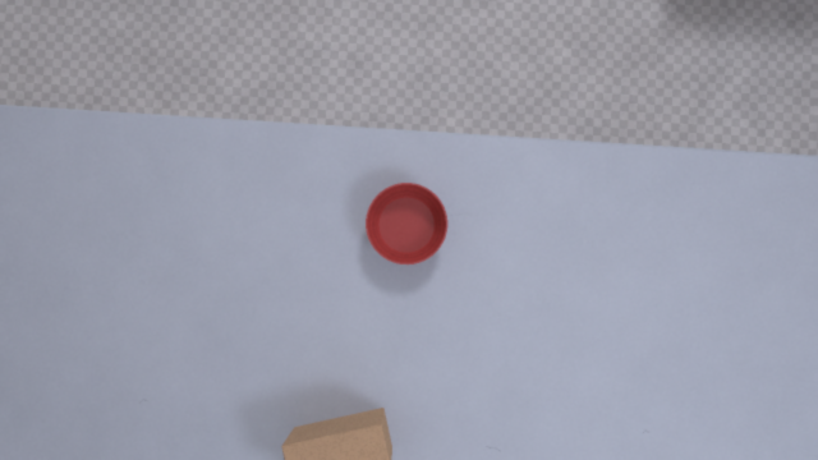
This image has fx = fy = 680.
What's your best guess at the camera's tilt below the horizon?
around 87 degrees
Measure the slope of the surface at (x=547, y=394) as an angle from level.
around 0 degrees
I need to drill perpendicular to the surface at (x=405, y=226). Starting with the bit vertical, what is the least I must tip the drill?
around 0 degrees
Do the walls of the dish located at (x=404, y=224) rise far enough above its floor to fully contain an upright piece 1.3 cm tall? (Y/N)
Y
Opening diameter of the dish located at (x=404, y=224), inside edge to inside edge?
around 5.8 cm
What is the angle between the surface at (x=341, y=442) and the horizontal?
around 0 degrees
